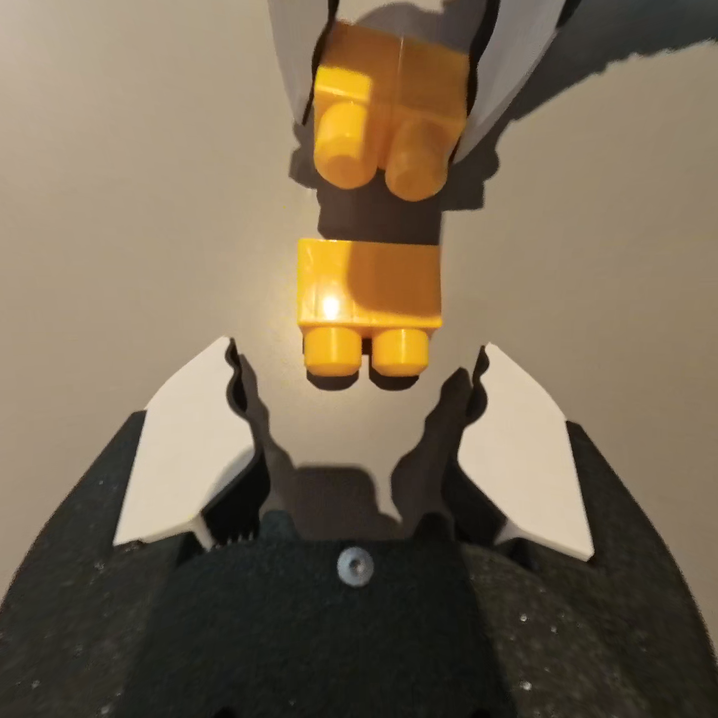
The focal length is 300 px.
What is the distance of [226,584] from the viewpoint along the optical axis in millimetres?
47

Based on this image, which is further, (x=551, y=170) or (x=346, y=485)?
(x=551, y=170)

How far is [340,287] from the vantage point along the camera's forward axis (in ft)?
0.427

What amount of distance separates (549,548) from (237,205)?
18.9cm

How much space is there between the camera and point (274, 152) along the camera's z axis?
16.9cm

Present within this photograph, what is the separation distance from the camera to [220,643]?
0.041 m

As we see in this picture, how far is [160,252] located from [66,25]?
0.143 m

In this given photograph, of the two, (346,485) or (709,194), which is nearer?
(346,485)

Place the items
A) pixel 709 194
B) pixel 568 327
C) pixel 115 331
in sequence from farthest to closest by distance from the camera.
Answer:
pixel 709 194 > pixel 568 327 > pixel 115 331

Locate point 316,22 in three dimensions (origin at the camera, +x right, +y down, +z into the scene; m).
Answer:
(-0.015, -0.121, 0.109)

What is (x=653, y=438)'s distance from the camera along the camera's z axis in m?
0.169

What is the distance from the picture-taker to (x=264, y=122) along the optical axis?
171 millimetres

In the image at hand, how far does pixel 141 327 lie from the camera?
0.150 meters

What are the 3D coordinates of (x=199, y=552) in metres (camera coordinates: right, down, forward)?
(-0.032, 0.039, 0.061)

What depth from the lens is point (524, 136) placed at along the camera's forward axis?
0.613 feet

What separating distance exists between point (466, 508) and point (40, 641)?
0.248ft

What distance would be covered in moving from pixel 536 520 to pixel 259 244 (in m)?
0.165

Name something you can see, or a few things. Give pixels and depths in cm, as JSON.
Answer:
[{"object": "plain beige table", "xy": [116, 194], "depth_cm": 15.7}]
